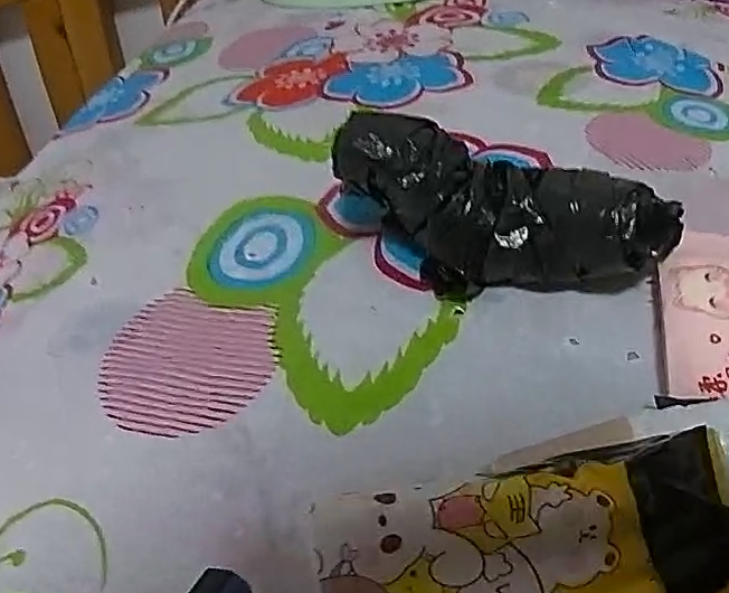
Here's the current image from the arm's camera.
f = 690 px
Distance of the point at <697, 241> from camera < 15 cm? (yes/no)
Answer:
no
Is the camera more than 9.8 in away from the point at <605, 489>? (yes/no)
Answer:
no
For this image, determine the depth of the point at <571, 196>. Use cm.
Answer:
18.8 cm
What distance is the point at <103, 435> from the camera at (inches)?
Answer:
7.1 in
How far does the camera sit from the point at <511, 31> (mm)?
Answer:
377 mm
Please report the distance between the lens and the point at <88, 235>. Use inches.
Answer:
10.2 in
